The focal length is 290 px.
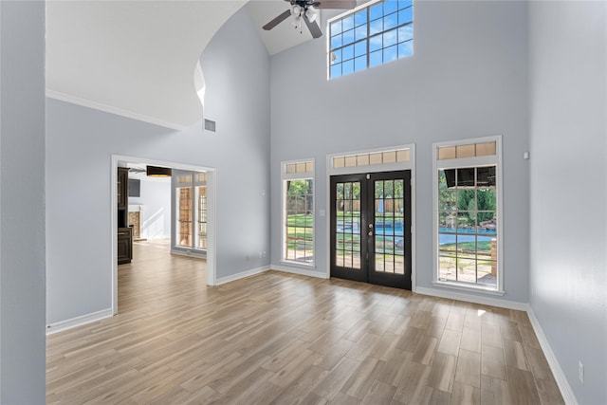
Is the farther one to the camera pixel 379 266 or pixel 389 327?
pixel 379 266

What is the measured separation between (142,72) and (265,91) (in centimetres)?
374

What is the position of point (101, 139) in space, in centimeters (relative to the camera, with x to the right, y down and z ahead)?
(-277, -86, 392)

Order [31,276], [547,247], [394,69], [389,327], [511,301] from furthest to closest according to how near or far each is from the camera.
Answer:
1. [394,69]
2. [511,301]
3. [389,327]
4. [547,247]
5. [31,276]

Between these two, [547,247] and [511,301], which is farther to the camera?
[511,301]

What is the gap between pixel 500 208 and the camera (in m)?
4.24

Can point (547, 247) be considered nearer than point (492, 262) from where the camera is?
Yes

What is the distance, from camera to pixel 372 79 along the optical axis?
5.45m

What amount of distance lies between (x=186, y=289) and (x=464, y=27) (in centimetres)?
639

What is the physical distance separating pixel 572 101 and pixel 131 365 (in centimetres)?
437

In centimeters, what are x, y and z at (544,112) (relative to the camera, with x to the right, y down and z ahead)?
(256, -96, 304)

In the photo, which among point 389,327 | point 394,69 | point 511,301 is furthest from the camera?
point 394,69

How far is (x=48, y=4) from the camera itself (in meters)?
2.17

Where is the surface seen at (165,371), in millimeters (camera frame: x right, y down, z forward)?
(-1253, 1533, 2598)

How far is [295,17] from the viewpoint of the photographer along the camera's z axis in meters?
4.19

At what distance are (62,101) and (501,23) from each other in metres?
6.15

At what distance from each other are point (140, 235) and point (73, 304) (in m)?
10.9

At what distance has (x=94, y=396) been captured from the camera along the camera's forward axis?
2.26 m

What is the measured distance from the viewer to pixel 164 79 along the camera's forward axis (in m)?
3.38

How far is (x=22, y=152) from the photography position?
2.55 feet

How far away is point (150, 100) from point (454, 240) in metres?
5.02

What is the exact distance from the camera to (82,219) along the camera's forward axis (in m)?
3.74

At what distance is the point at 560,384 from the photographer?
2363 millimetres
